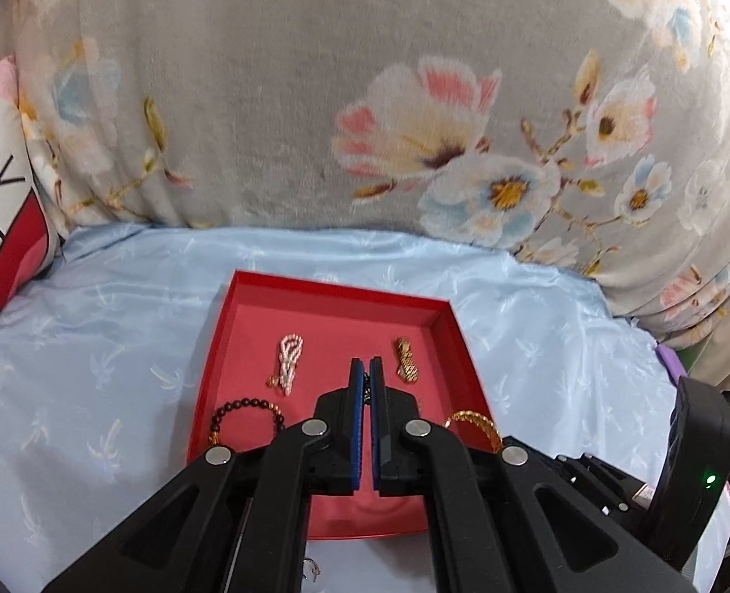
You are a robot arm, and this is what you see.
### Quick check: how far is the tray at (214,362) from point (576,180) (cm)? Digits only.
53.5

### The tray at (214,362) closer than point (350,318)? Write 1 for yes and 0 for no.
1

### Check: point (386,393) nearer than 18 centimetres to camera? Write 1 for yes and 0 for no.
1

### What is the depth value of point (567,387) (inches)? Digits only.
13.5

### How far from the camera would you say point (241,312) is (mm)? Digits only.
318

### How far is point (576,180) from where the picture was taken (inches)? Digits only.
15.1

